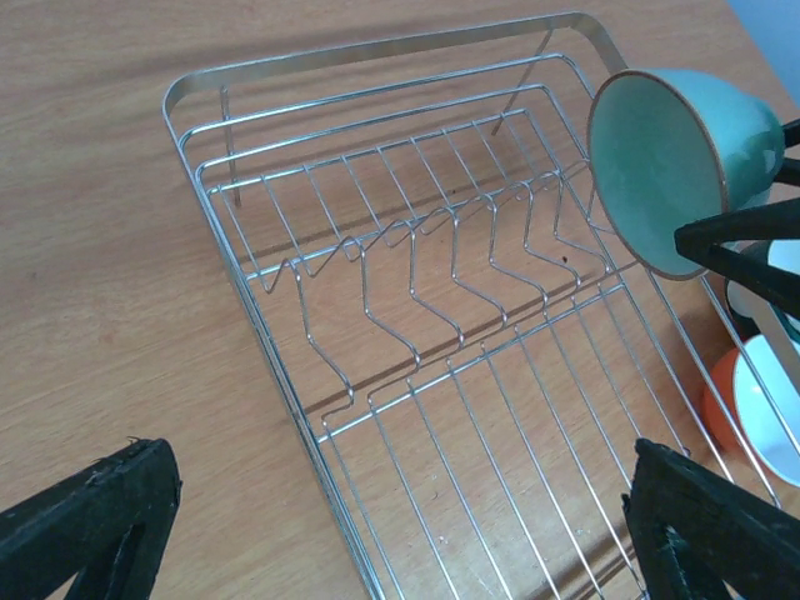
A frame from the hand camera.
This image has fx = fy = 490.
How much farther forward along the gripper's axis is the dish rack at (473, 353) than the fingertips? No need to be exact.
24 cm
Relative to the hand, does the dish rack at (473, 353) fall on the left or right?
Right
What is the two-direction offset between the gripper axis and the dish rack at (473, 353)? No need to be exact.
Right: 5 cm and down: 13 cm
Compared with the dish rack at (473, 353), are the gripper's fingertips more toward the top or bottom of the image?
Bottom
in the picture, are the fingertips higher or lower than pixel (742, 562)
Higher
